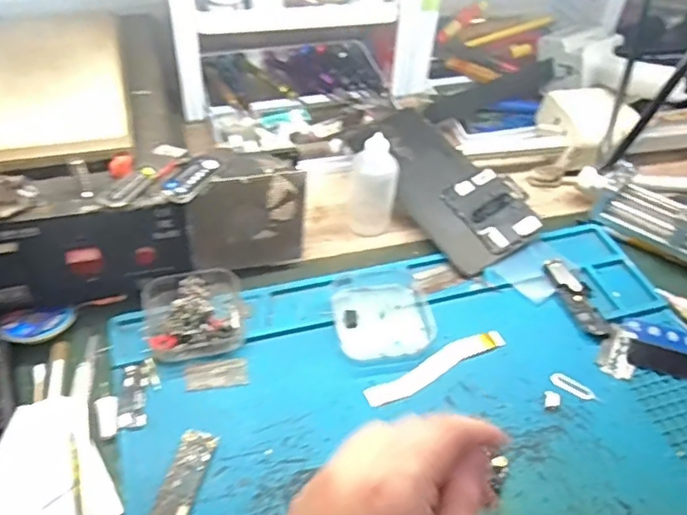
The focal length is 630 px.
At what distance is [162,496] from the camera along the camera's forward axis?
1.082ft

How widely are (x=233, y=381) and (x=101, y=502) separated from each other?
10.0 cm

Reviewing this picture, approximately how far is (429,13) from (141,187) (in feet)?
1.092

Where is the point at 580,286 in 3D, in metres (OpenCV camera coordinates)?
(0.168, 0.020, 0.452)

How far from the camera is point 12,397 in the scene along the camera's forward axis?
35.3 cm

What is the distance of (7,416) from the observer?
0.341 metres

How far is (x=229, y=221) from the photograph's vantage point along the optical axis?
42.7 centimetres

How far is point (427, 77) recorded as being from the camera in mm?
619

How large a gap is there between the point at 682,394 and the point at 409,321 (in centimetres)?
17.4

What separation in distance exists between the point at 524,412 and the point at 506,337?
0.054 meters

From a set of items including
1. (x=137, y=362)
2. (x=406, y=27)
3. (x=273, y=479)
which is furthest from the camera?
(x=406, y=27)

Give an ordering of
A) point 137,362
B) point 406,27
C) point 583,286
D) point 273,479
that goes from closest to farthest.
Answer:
point 273,479 → point 137,362 → point 583,286 → point 406,27

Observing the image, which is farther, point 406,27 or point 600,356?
point 406,27

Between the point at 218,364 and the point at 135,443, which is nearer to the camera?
the point at 135,443

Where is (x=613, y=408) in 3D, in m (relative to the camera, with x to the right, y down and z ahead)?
(0.164, 0.092, 0.390)

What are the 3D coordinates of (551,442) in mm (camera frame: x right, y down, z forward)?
(121, 108, 372)

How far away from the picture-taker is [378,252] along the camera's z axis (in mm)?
476

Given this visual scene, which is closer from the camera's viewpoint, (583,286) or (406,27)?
(583,286)

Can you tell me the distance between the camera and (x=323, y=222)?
0.501 metres

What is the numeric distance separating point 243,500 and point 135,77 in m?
0.318

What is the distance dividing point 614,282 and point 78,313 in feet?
1.227

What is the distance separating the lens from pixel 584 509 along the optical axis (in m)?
0.346

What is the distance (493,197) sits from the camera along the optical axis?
491 millimetres
